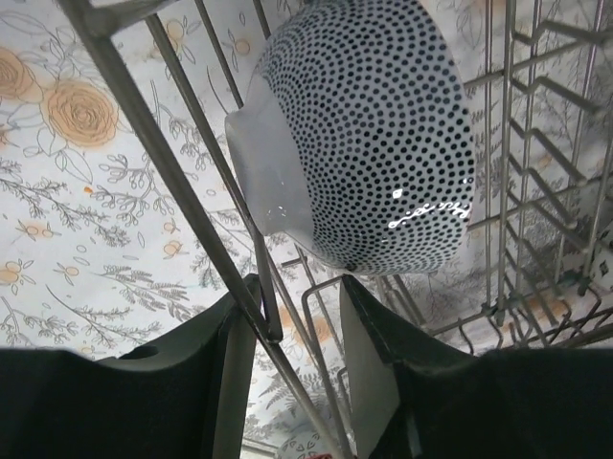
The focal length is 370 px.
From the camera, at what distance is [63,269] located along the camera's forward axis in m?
0.273

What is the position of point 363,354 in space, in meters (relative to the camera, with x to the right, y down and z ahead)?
(0.014, 0.030, 0.094)

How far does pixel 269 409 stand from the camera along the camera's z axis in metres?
0.426

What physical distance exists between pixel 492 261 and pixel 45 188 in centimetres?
37.5

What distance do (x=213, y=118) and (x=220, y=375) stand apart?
190mm

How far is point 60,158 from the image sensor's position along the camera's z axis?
22.9 cm

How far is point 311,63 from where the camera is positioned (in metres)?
0.103

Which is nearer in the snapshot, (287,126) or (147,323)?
(287,126)

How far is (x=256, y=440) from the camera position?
1.506 feet

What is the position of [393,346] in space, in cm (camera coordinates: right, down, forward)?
(1.8, 2.4, 8.0)

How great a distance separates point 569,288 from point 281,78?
1.459 feet

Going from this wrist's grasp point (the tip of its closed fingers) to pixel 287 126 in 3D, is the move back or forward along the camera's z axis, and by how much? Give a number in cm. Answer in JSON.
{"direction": "back", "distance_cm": 3.9}

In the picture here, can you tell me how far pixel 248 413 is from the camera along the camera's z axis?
424mm

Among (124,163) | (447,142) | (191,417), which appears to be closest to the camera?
(191,417)

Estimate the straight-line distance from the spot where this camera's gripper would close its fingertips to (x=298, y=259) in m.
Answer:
0.162

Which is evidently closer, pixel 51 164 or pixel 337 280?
pixel 51 164

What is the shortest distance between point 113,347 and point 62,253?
105 mm

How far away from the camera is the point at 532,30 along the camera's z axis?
0.242m

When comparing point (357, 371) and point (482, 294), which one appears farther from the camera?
point (482, 294)

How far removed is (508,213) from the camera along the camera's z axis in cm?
32.5

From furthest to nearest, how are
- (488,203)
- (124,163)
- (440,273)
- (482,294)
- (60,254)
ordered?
(482,294) → (440,273) → (488,203) → (60,254) → (124,163)

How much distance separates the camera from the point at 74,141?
0.225m

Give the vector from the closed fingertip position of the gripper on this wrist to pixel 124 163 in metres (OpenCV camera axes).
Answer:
(-0.116, -0.065, 0.090)

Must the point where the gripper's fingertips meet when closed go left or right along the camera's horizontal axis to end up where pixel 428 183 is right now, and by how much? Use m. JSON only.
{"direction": "right", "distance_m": 0.036}

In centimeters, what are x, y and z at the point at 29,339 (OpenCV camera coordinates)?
(-23.0, 8.6, 30.3)

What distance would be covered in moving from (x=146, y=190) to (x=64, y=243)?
0.073 m

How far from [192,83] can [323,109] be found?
0.492ft
